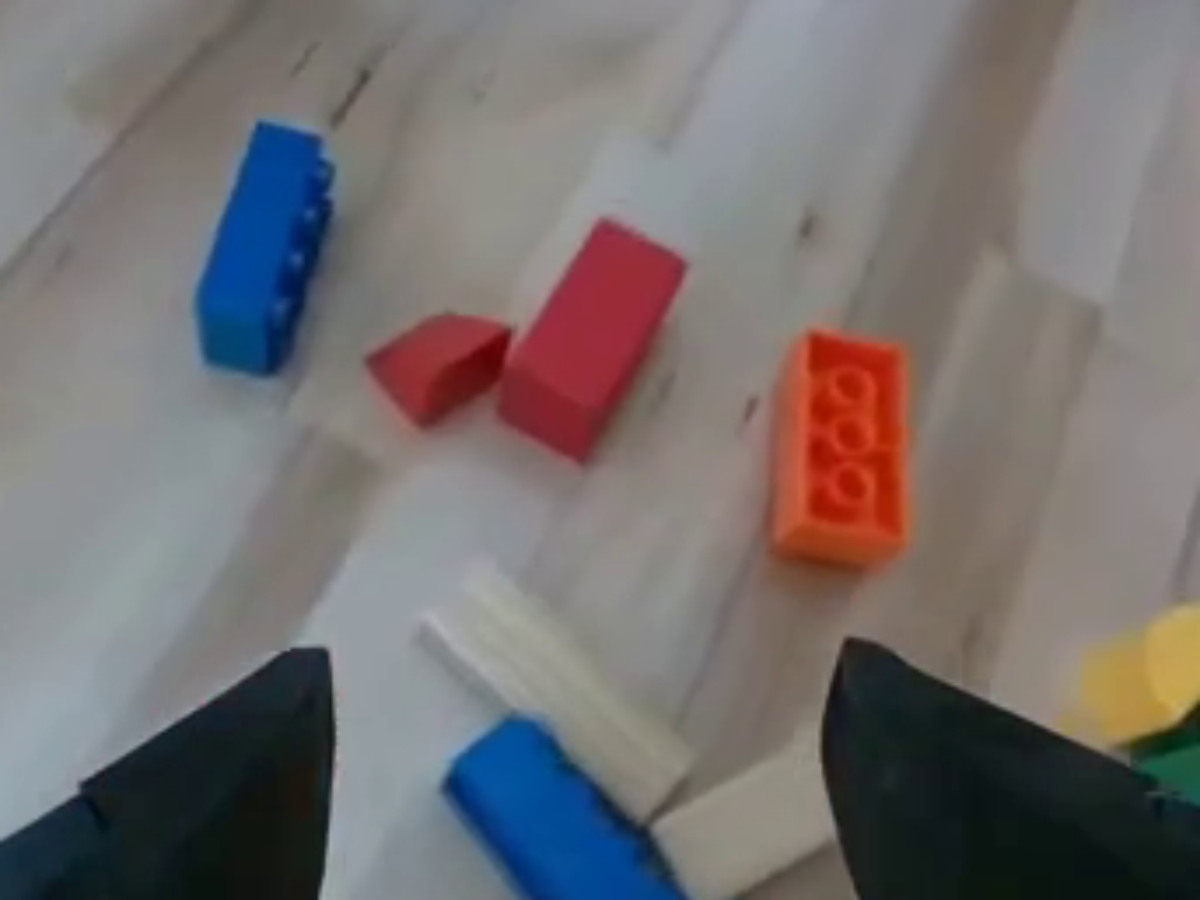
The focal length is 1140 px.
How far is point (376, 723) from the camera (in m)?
0.292
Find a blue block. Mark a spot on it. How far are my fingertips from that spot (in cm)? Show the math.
Where the fingertips would meet: at (574, 707), depth ≈ 11.0 cm
Blue block: at (267, 243), depth ≈ 30.8 cm
Forward = object depth − fingertip depth = 30.8 − 11.0 = 19.8 cm
Right of the fingertips ≈ -6.5 cm
Down from the fingertips ≈ -9.1 cm
Distance = √(forward² + right² + down²) = √(19.8² + (-6.5)² + (-9.1)²) = 22.7 cm
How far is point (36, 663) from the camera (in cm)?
28.6
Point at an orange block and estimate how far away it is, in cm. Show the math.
Position in the image: (841, 446)
Edges: (837, 334), (837, 565)
Apparent size = 565 − 334 = 231 px
Real size ≈ 6.9 cm
Distance from the camera = focal length × real size / apparent size = 1140 × 6.9 / 231 = 34.1 cm
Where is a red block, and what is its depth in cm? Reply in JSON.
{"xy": [589, 330], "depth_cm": 31.4}
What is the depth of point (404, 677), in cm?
29.8
